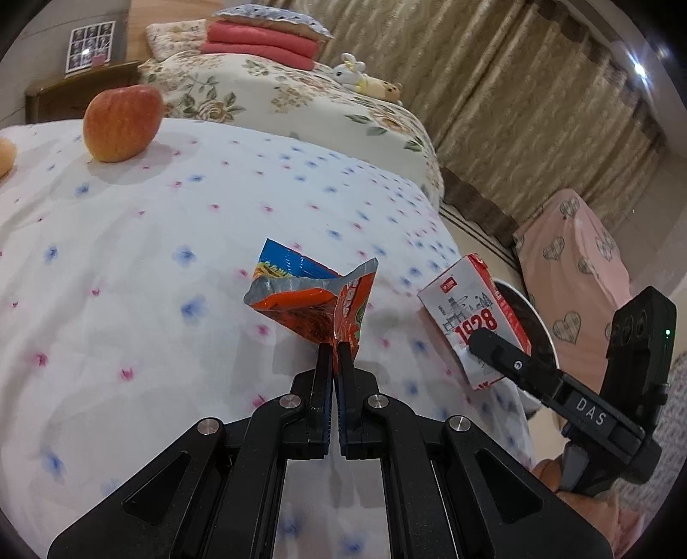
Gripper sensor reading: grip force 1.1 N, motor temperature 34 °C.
So how far away from us is the dotted tablecloth at (171, 258) in this picture? Tell me briefly. Roughly 14.7 cm.
Is the gap between the camera and the carton at (468, 318) smaller than 7 cm? No.
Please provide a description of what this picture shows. A black gripper holds a crumpled orange and blue wrapper over a table covered with a spotted white cloth, on which an apple and a printed box are also visible, with a floral-covered bed and patterned curtains in the background.
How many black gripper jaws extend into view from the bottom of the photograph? There are two black gripper jaws.
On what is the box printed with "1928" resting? The spotted white tablecloth
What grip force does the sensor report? 1.1 N
